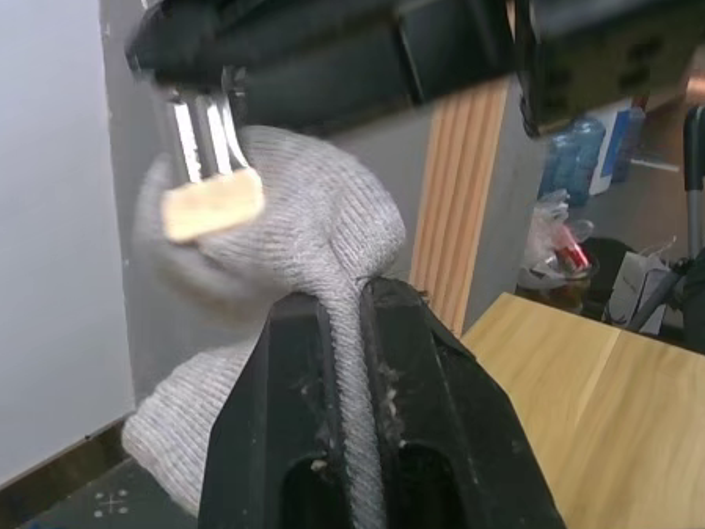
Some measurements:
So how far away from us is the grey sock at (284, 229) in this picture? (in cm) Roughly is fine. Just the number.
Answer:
10
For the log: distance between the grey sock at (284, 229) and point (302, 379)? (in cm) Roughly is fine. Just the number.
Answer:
3
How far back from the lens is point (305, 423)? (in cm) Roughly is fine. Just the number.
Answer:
7
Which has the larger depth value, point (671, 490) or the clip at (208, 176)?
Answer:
point (671, 490)
